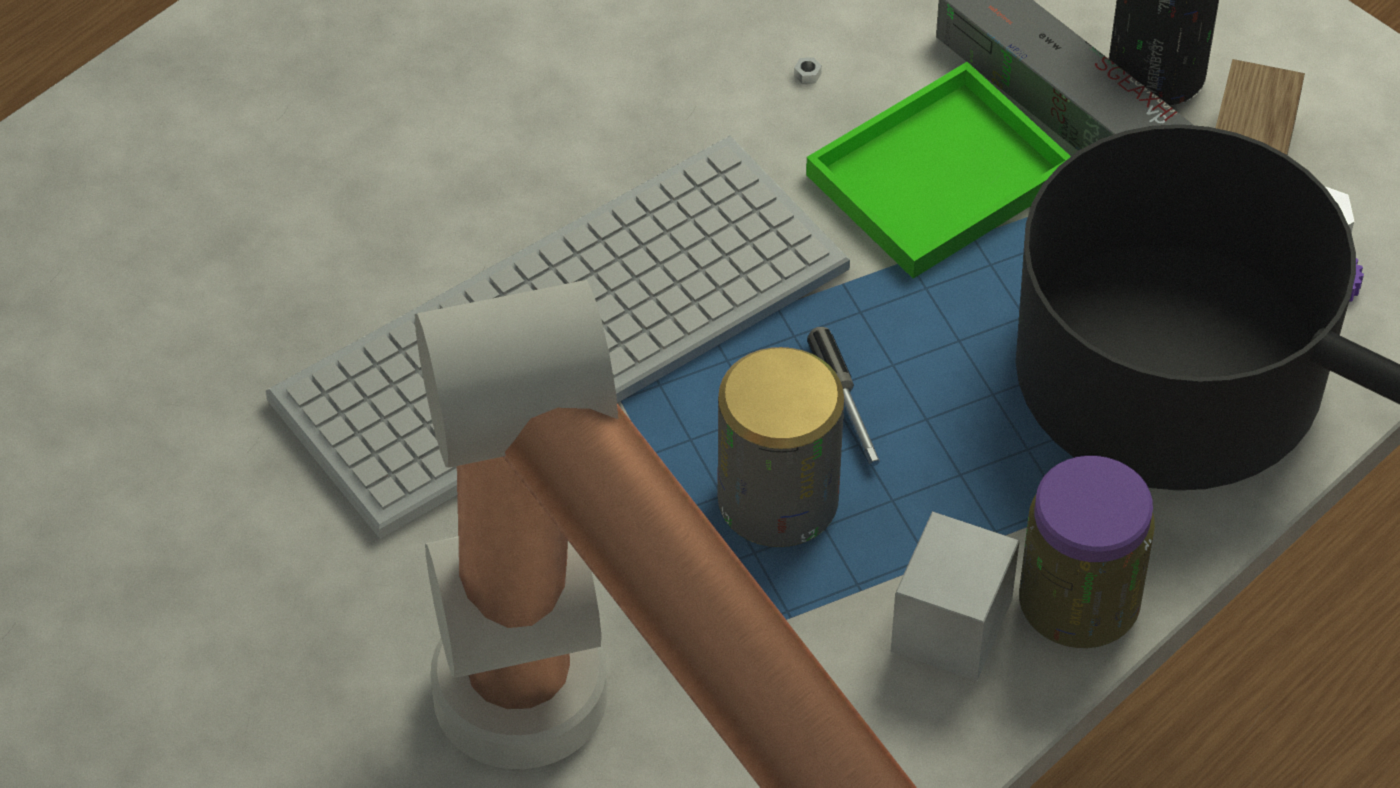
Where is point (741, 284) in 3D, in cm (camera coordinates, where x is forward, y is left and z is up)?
(226.2, -2.6, 6.9)

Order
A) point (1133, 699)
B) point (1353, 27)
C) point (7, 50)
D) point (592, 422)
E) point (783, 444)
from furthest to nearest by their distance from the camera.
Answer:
1. point (7, 50)
2. point (1133, 699)
3. point (1353, 27)
4. point (783, 444)
5. point (592, 422)

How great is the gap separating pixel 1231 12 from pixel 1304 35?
5.2 centimetres

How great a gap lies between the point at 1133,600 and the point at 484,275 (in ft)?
1.552

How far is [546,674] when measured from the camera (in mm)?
2032

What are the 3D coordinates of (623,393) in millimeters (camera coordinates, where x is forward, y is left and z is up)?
(2221, 48, 0)

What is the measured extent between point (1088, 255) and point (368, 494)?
0.489 m

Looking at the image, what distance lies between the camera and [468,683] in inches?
81.16

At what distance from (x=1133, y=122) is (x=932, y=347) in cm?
20.7

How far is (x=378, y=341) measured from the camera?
223.4 centimetres

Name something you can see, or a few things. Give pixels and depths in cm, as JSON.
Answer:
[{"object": "box", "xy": [1049, 69], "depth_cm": 233.9}, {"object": "pot", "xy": [1186, 299], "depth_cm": 227.0}]

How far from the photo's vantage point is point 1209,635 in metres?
2.966

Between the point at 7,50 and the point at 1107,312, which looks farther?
the point at 7,50

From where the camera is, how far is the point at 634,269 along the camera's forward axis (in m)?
2.269

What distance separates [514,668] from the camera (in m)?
2.017

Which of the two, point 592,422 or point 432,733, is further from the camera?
point 432,733

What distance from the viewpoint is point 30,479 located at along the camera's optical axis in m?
2.192

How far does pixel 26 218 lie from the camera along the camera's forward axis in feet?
7.601
